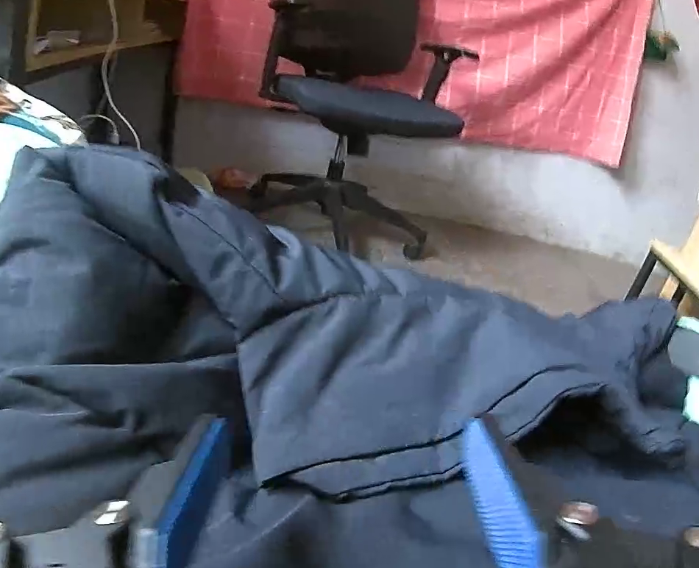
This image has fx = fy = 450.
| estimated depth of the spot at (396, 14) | 48.5 inches |
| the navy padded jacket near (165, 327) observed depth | 6.8 inches |
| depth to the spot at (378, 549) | 4.7 inches |
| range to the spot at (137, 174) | 7.1 inches |
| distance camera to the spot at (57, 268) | 6.1 inches |
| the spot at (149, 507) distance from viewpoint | 2.8 inches |
